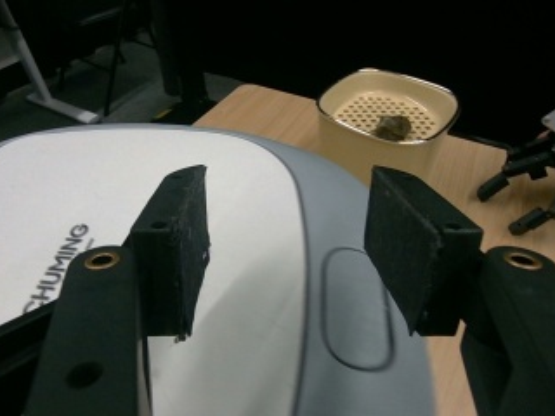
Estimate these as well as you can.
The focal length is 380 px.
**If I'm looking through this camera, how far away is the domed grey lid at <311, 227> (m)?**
0.135 m

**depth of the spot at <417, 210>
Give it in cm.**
8.4 cm

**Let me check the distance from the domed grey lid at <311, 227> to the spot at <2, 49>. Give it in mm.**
2182 mm

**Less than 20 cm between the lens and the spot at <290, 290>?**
yes

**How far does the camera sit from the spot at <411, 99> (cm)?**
47.6 cm

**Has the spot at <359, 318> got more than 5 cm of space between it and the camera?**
yes

